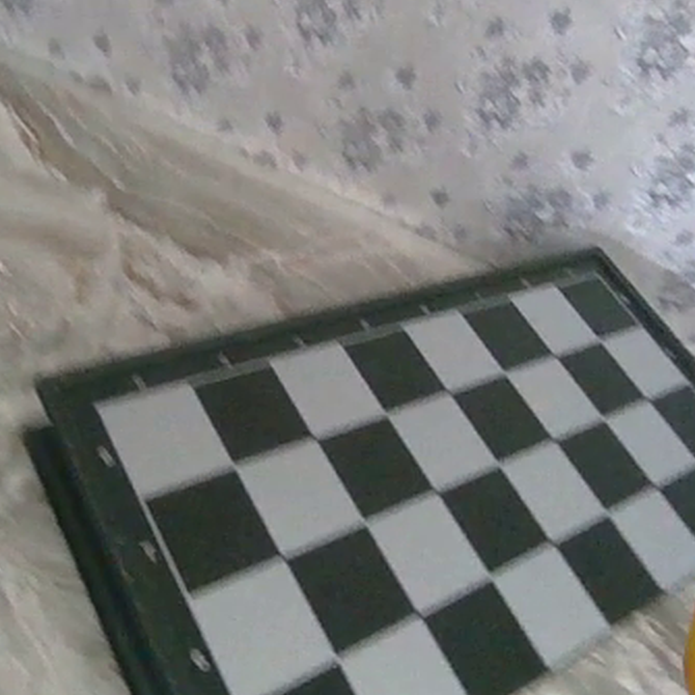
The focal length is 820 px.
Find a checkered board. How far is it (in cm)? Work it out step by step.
Pixel: (347, 523)
Opposite edges: (348, 309), (510, 694)
Size in pixels = sqrt((510 - 348)^2 + (694 - 309)^2) = 418 px
Real size: about 17.8 cm
Distance = focal length * real size / size in pixels = 820 * 17.8 / 418 = 34.9 cm
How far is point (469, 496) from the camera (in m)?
0.35
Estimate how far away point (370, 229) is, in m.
0.50
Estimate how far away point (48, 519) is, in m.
0.32
